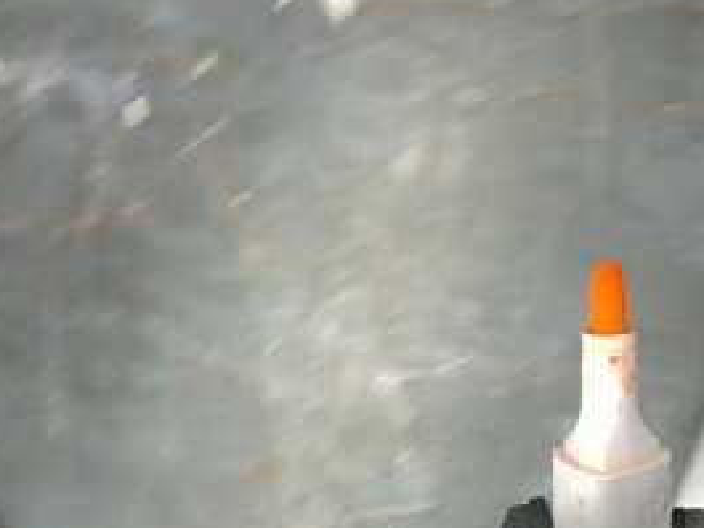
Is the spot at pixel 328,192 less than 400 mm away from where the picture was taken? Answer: yes
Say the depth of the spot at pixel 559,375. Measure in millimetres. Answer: 195
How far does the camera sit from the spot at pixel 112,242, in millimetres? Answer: 222
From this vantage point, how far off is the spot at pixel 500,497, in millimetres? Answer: 202
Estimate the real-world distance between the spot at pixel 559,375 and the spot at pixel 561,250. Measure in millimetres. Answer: 22
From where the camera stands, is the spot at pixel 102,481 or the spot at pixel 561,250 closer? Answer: spot at pixel 561,250
